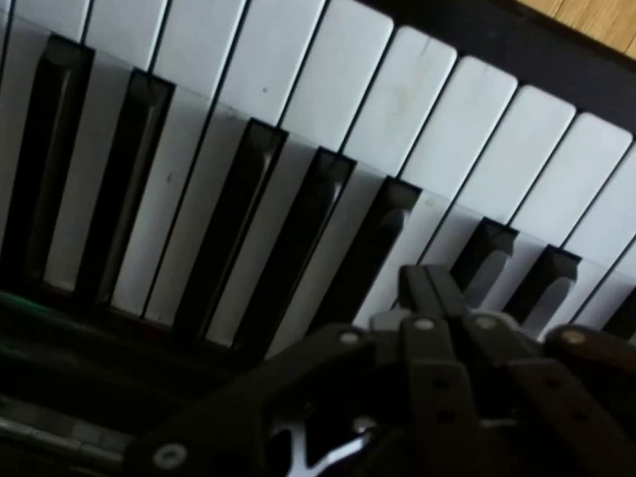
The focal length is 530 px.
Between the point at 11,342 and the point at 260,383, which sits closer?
the point at 260,383

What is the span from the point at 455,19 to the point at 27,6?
0.142 metres

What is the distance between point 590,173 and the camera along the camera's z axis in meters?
0.193

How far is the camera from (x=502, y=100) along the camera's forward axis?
18.4cm

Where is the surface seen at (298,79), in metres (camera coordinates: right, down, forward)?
(-0.007, -0.055, 0.184)

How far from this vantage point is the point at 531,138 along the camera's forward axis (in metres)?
0.189

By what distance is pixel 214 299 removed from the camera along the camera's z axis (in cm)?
21.9

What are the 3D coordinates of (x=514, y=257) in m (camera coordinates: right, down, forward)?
(0.077, 0.008, 0.207)

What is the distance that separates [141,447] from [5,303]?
151mm

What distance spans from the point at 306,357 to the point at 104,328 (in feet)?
0.435

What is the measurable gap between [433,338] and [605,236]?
12.0cm

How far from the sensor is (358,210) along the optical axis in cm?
20.3

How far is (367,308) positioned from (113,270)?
0.105m

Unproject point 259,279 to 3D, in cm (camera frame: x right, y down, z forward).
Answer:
(-2.4, 1.7, 21.8)

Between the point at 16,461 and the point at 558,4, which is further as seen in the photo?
the point at 558,4

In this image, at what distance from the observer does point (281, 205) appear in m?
0.204

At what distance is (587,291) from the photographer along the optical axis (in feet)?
0.697

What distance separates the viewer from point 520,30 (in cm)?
18.5

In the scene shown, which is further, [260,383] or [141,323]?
[141,323]

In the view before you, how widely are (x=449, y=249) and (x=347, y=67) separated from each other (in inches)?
3.13

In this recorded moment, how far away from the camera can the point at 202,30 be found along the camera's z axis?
179 millimetres

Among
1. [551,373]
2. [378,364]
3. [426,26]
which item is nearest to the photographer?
[551,373]

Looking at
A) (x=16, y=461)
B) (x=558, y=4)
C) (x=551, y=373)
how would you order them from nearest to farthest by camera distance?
(x=551, y=373), (x=16, y=461), (x=558, y=4)
